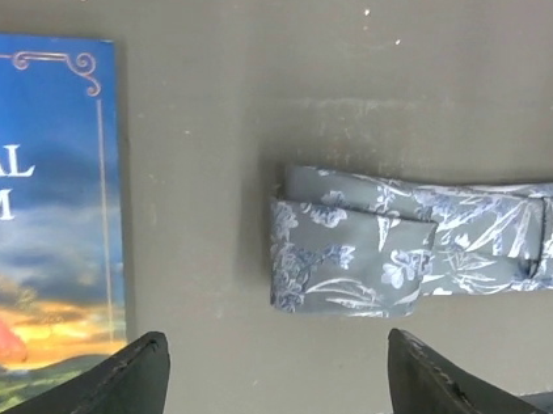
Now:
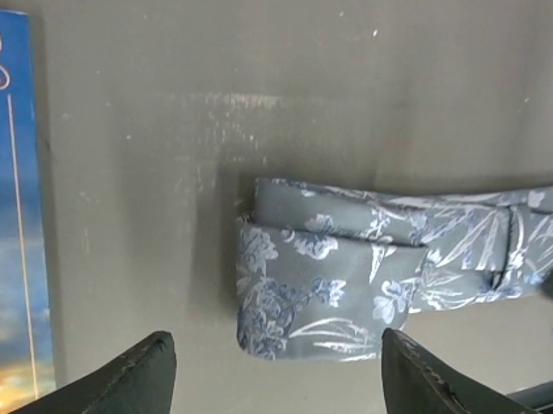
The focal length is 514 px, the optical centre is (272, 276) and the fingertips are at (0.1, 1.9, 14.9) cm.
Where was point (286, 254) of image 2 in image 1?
[304, 223]
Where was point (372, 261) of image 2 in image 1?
[379, 231]
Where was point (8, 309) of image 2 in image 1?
[93, 261]
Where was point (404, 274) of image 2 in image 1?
[411, 245]
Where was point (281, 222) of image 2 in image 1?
[302, 197]
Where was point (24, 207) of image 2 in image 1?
[107, 184]
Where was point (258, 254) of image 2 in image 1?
[283, 224]
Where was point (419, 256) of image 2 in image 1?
[426, 229]
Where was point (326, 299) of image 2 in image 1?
[337, 261]
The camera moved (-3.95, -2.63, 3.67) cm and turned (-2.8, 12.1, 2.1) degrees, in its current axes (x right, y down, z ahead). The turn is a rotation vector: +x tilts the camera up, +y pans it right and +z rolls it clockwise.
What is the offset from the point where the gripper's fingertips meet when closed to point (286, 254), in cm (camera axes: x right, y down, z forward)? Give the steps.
In image 1: (304, 223)
Lens distortion: small
Without the rotation = (304, 223) rotated by (2.8, -12.1, -2.1) degrees = (192, 198)
Parallax in x = 192 - 286 = -94 px
Pixels from centre = 192 - 272 = -80 px
Depth = (focal length × move right - pixels from centre × move ahead) / parallax = (514 × (-3.95) - (-80) × 3.67) / (-94) = (-2030.3 - (-293.6)) / (-94) = -1736.7 / (-94) = 18.5 cm
Right of the camera = (x - centre x) × depth / focal length = (286 - 272) × 18.5 / 514 = 0.5 cm
Down from the camera = (y - centre y) × depth / focal length = (254 - 276) × 18.5 / 514 = -0.8 cm
Offset = (right, down, depth) - fingertips = (0.5, -0.8, 18.5) - (0.1, 1.9, 14.9) = (0.4, -2.7, 3.6) cm
Between the fingers? no
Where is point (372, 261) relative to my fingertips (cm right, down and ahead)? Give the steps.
In image 1: (379, 231)
Lens distortion: small
Without the rotation = (379, 231) rotated by (2.8, -12.1, -2.1) degrees = (267, 205)
Parallax in x = 267 - 372 = -105 px
Pixels from centre = 267 - 272 = -5 px
Depth = (focal length × move right - pixels from centre × move ahead) / parallax = (514 × (-3.95) - (-5) × 3.67) / (-105) = (-2030.3 - (-18.35)) / (-105) = -2011.95 / (-105) = 19.2 cm
Right of the camera = (x - centre x) × depth / focal length = (372 - 272) × 19.2 / 514 = 3.7 cm
Down from the camera = (y - centre y) × depth / focal length = (261 - 276) × 19.2 / 514 = -0.6 cm
Offset = (right, down, depth) - fingertips = (3.7, -0.6, 19.2) - (0.1, 1.9, 14.9) = (3.6, -2.5, 4.3) cm
Between the fingers? no
